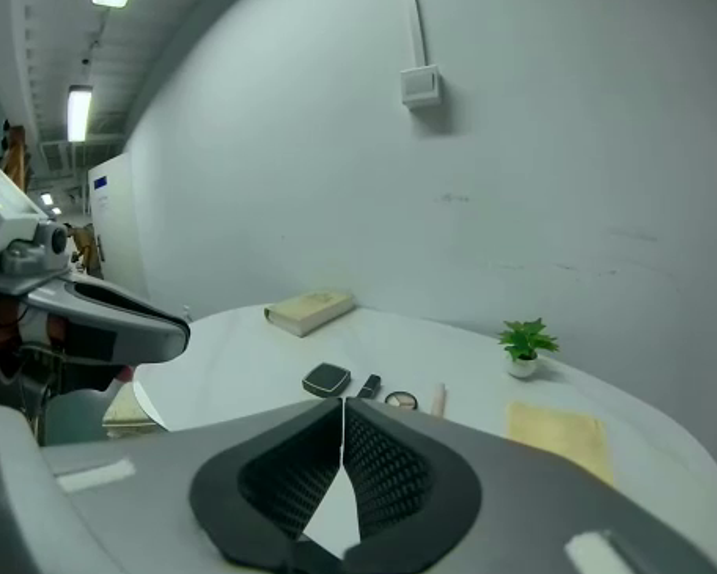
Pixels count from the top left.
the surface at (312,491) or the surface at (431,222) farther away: The surface at (431,222).
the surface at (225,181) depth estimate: 0.932 m.
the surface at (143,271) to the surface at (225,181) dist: 2.251 m.
